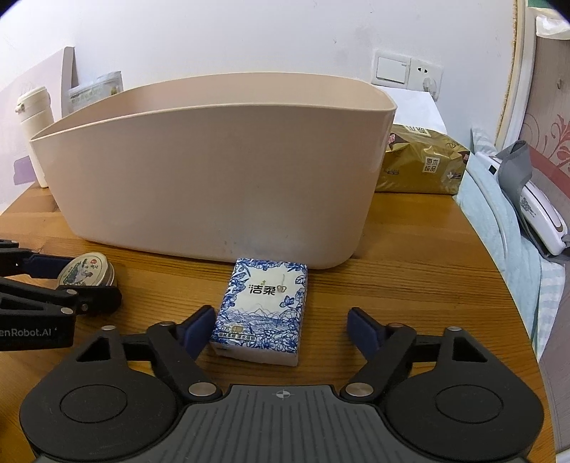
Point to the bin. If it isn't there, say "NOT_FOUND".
(214, 178)
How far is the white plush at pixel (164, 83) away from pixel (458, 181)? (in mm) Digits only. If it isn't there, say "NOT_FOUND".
NOT_FOUND
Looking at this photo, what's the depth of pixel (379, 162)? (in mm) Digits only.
134
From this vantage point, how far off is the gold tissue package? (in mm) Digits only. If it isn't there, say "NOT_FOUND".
254
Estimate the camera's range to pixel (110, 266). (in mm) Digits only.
170
